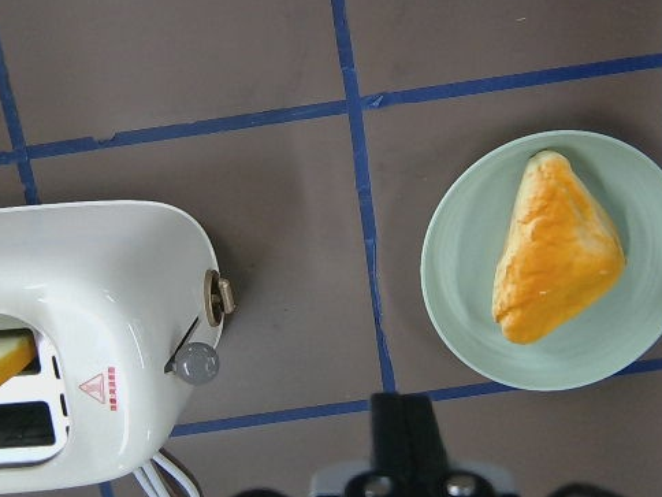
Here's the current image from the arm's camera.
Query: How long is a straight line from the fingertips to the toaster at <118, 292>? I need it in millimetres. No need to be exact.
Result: 222 mm
